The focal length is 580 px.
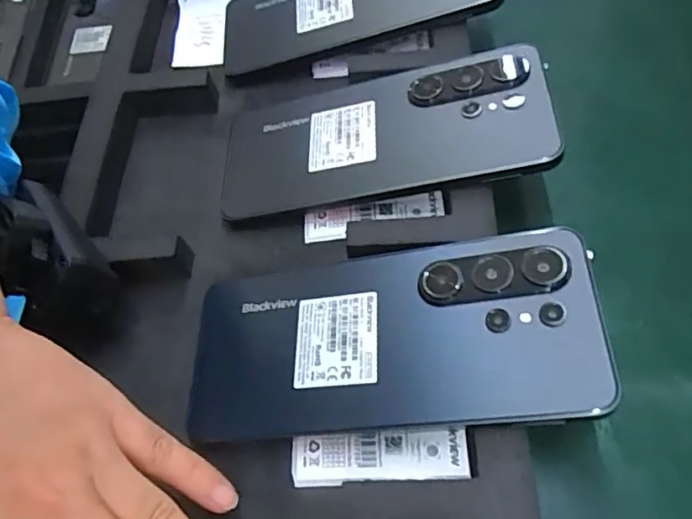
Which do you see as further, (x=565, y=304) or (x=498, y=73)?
(x=498, y=73)

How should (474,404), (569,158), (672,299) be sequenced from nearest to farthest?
(474,404) < (672,299) < (569,158)

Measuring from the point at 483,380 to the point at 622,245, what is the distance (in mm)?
118

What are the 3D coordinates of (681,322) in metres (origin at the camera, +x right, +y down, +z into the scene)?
(0.150, 0.028, 0.261)

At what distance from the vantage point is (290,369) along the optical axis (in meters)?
0.242

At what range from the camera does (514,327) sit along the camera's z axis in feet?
0.728

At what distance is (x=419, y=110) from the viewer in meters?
0.291

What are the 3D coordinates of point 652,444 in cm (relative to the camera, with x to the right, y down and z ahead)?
(12.5, 7.6, 23.8)

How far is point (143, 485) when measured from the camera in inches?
8.07

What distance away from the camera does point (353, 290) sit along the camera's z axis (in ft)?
0.820

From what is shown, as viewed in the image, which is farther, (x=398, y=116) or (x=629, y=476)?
(x=398, y=116)

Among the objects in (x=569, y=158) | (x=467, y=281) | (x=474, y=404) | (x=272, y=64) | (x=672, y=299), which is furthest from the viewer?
(x=272, y=64)

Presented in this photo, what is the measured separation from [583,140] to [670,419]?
148 millimetres

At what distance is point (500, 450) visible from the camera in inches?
8.27

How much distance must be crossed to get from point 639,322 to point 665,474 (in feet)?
0.214

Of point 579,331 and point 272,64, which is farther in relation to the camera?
point 272,64

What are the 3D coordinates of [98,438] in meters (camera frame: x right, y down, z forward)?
(-0.087, 0.063, 0.201)

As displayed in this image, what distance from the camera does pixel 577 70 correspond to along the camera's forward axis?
0.328 metres

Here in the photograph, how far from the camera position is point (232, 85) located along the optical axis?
351mm

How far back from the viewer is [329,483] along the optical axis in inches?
9.15

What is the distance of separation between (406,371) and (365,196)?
0.301 feet

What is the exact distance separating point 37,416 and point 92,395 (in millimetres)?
24

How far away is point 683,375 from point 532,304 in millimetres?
83
